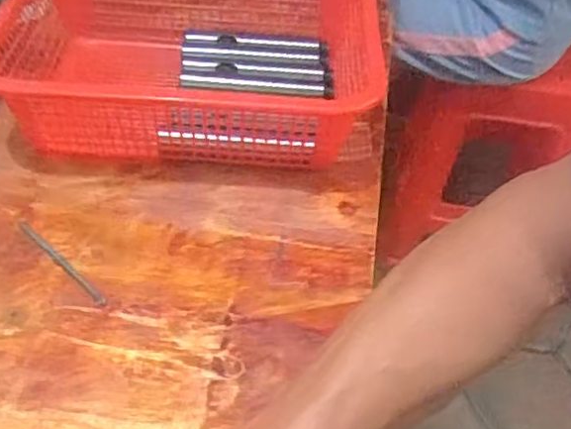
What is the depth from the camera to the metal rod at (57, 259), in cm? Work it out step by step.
Edges: (20, 221), (105, 305)
Real size across the line of sight ≈ 9.2 cm
Size in pixels = √((105 - 20)² + (305 - 221)²) = 120 px
Focal length ≈ 630 px
Depth = focal length × real size / size in pixels = 630 × 9.2 / 120 = 48.3 cm
